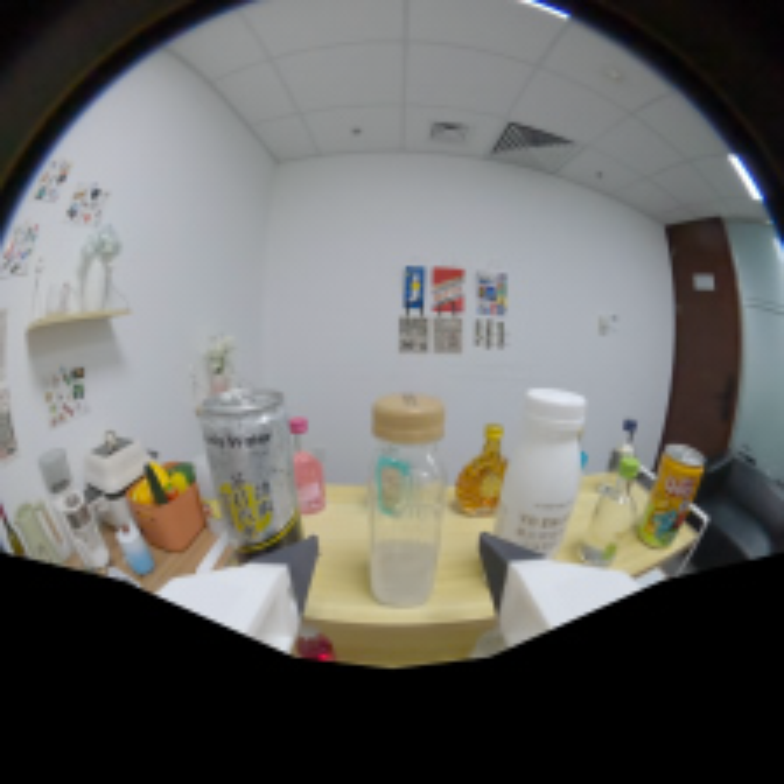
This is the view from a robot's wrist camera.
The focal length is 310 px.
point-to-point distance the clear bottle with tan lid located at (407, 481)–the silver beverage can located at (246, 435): 0.088 metres
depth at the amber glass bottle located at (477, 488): 0.281 metres
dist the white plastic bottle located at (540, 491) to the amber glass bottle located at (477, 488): 0.130 metres
